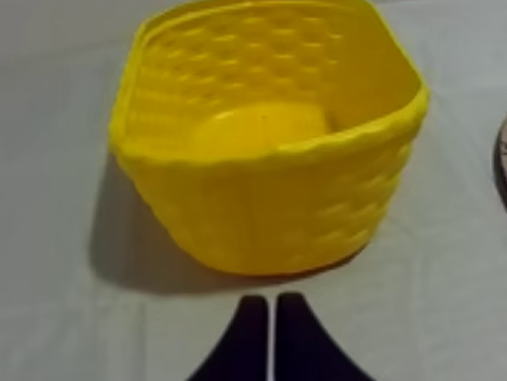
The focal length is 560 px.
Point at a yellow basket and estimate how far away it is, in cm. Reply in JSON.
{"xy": [271, 106], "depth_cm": 50.8}
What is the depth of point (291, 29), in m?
0.472
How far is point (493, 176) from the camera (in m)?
0.415
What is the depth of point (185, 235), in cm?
34.2
